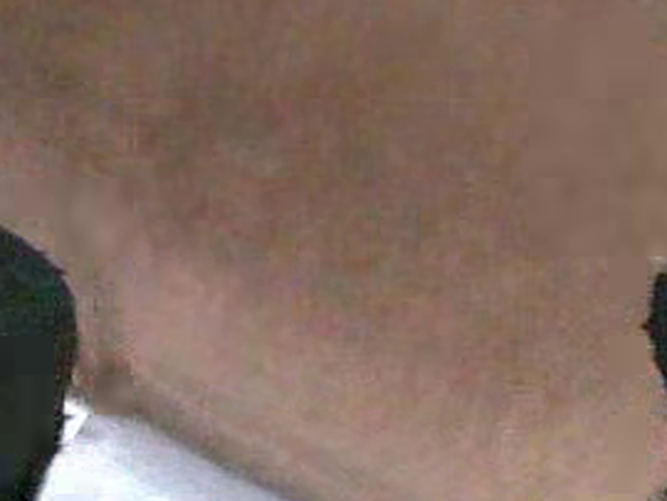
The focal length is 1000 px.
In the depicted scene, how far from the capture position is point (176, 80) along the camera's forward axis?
0.322 metres

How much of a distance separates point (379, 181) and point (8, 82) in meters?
0.127

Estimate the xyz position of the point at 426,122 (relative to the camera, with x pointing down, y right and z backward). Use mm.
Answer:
(-42, 29, -322)

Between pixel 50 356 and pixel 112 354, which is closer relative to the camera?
pixel 50 356

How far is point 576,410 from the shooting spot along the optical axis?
29.9 cm

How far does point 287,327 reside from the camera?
0.303 metres

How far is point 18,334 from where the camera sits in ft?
0.279

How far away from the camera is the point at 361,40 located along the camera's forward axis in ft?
1.086

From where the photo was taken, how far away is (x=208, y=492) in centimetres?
31.5

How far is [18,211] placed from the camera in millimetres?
319

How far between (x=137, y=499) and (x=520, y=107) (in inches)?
6.84

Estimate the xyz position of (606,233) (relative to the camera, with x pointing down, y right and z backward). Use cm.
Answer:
(-0.6, 8.5, -31.7)

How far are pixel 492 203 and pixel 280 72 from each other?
3.16 inches

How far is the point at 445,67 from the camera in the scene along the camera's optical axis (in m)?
0.331

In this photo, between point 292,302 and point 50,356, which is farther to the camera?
point 292,302

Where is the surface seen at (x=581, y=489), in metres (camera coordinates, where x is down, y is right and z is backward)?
(0.069, 0.071, -0.296)

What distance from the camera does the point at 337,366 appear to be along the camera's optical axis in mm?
301

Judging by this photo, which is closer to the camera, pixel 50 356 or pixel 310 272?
pixel 50 356

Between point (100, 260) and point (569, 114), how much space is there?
160 millimetres

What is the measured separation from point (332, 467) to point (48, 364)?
0.729ft

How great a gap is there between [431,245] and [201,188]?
73 millimetres
